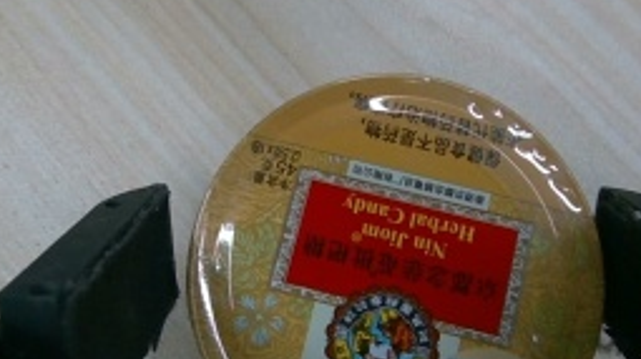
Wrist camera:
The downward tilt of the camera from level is 81°.
